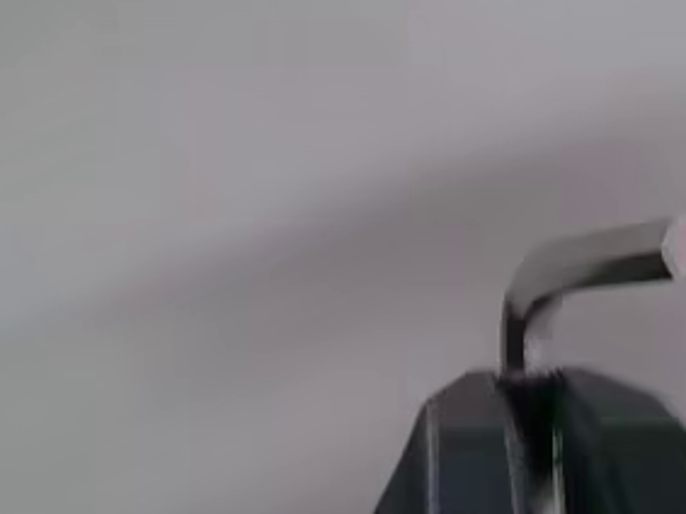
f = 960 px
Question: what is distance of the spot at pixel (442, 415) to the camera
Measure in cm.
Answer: about 8.2 cm

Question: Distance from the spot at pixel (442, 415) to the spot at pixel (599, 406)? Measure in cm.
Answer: about 1.4 cm

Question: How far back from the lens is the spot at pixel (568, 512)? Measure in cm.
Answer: about 7.9 cm

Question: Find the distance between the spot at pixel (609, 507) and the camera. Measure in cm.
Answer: about 6.8 cm

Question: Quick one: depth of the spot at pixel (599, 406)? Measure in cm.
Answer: about 8.1 cm

